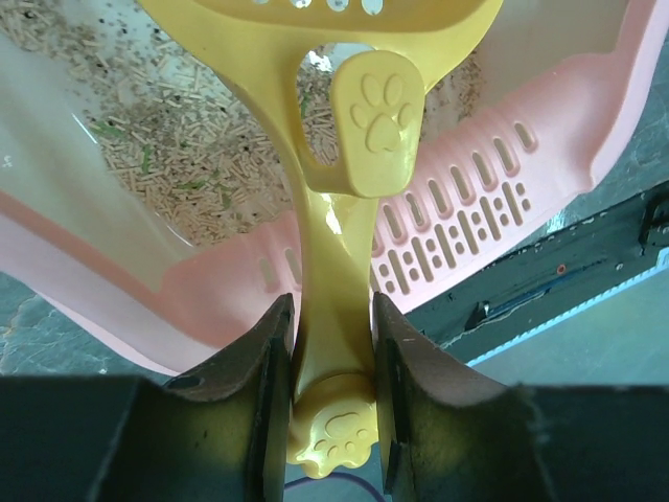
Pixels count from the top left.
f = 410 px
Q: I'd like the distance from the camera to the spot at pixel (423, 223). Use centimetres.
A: 18.9 centimetres or so.
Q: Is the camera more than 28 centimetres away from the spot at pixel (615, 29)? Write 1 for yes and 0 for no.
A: 0
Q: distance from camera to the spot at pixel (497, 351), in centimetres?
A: About 43.2 centimetres from the camera.
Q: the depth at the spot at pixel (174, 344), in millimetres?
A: Close to 157 millimetres.
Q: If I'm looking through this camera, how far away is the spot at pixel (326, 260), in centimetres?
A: Estimated at 11.4 centimetres.
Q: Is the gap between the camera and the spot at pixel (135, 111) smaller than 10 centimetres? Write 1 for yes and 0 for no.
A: 0
